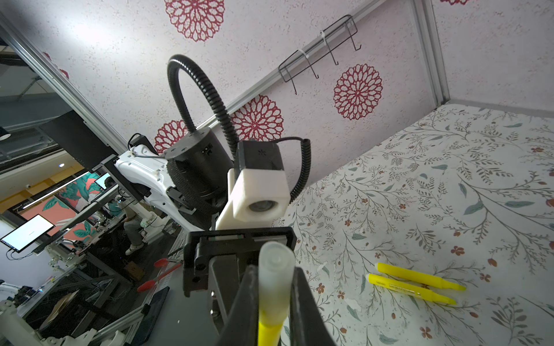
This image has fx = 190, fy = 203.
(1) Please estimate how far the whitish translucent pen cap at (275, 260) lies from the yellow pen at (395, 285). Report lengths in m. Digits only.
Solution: 0.349
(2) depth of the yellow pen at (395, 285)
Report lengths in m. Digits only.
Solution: 0.328
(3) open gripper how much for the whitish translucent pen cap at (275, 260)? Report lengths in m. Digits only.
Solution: 0.014
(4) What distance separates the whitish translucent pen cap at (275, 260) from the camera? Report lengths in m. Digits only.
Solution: 0.085
